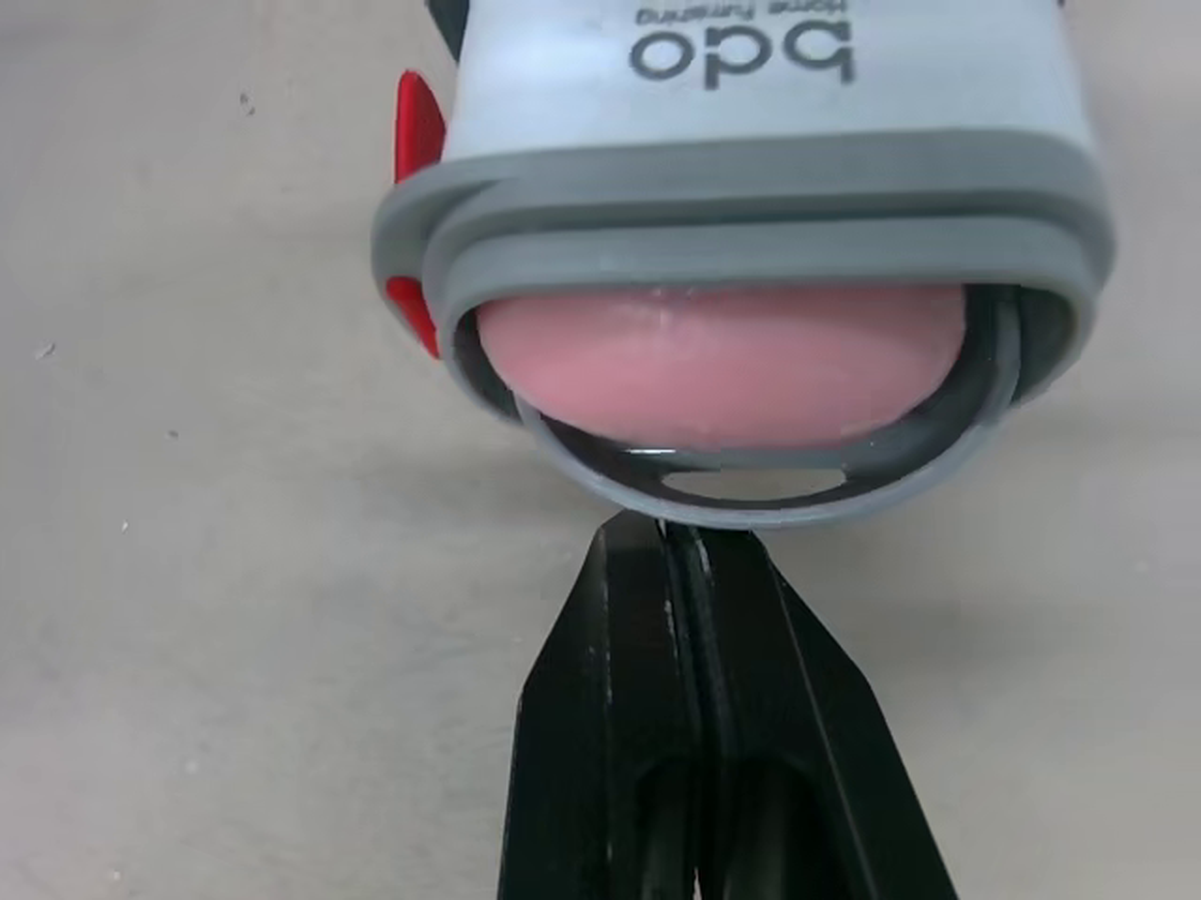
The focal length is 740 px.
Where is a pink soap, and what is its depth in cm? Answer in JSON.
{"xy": [753, 366], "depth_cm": 6.6}
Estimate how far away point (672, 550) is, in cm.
7.9
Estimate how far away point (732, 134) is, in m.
0.064
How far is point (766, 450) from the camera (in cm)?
7.1
